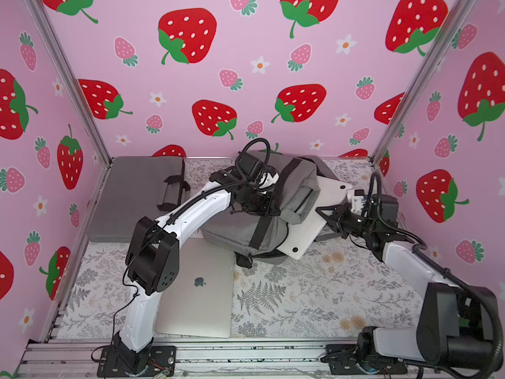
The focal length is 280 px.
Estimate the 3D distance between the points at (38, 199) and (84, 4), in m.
0.579
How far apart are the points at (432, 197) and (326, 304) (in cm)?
49.7
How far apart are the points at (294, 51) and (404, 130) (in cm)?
54.4
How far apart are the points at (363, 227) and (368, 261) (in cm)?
25.1
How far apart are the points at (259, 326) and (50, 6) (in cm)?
109.9
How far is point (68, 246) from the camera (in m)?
1.002
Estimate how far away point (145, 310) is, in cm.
58.4
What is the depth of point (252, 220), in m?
0.890
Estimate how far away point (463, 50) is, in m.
0.824
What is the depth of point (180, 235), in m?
0.534
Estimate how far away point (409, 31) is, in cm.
87.6
